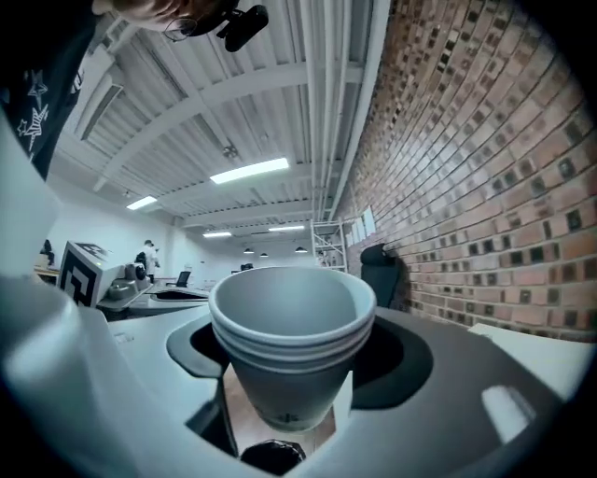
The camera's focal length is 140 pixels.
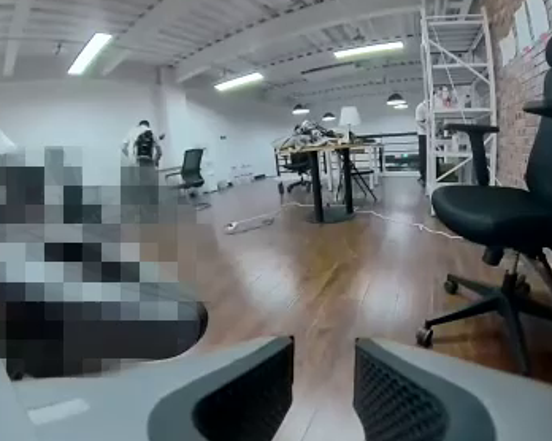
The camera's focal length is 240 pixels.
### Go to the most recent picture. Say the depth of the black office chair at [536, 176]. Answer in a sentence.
I'd say 0.54 meters.

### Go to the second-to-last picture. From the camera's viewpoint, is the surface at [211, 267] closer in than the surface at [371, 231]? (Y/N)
N

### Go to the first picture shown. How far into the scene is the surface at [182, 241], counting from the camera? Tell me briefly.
Depth: 4.00 meters.

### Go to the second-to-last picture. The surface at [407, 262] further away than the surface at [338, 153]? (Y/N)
N

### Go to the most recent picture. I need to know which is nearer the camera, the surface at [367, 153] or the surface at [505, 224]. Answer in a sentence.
The closer one is the surface at [505, 224].

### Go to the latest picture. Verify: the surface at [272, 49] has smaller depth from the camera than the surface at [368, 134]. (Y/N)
Y

